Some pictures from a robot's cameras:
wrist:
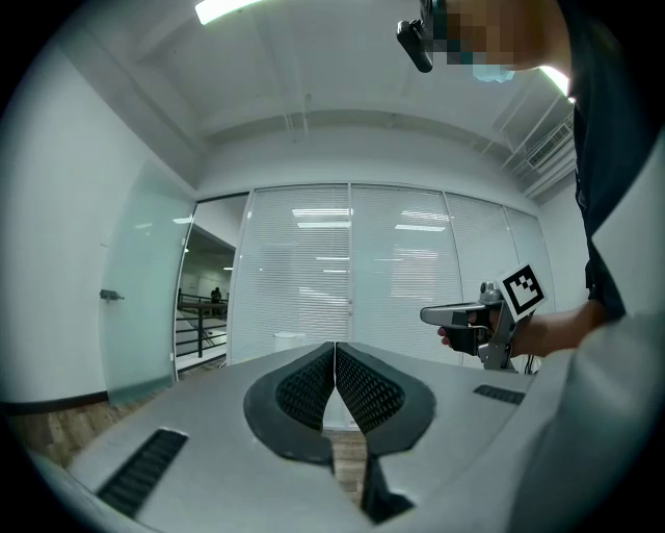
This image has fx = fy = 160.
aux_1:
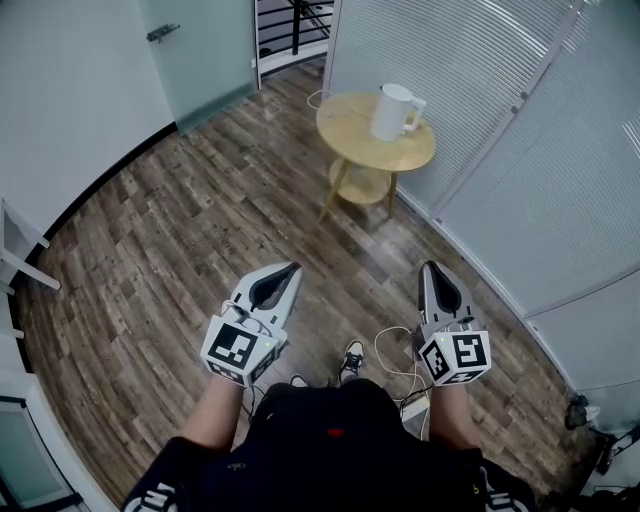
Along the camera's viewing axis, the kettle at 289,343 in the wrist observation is 0.88 m out.
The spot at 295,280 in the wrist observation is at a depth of 1.41 m.
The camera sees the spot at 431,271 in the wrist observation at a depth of 1.37 m.
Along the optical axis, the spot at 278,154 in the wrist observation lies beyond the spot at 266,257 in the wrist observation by 0.28 m.
